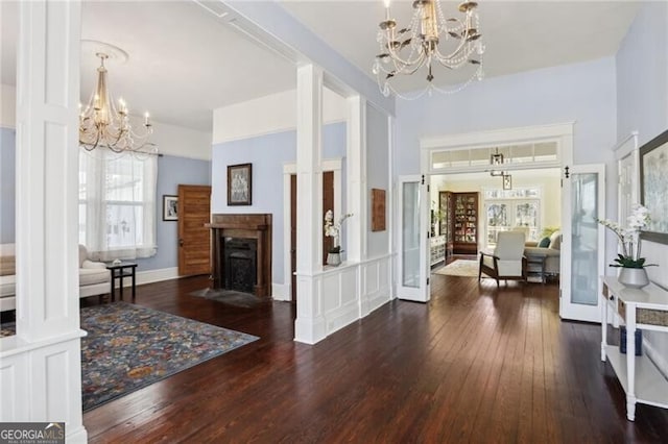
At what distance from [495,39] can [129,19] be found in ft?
12.8

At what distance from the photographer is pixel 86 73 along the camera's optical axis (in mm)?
4887

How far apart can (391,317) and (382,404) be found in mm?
2208

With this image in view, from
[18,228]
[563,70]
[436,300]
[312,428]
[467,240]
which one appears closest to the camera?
[18,228]

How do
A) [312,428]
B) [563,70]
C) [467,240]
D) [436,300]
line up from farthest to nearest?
1. [467,240]
2. [436,300]
3. [563,70]
4. [312,428]

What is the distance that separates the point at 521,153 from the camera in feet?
16.3

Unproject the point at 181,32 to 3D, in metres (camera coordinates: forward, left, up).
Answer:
(3.77, 1.64, 2.04)

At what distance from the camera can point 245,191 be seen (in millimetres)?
6145

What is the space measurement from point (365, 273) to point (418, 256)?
124 cm

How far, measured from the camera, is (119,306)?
5199 millimetres

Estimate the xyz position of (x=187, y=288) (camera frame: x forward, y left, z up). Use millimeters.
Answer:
(6613, 2770, -1252)

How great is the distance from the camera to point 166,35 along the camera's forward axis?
3832 millimetres

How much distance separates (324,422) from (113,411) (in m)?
1.45

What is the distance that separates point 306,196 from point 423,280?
269 centimetres

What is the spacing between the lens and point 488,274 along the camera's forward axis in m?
7.16

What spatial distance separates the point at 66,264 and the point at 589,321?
534cm

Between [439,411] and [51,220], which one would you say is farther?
[439,411]

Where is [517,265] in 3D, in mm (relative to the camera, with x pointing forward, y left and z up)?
(6789, -3552, -840)

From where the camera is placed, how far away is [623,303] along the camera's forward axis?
7.92ft

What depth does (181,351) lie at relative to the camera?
344 cm

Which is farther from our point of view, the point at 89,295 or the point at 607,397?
the point at 89,295

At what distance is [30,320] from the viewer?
1690mm
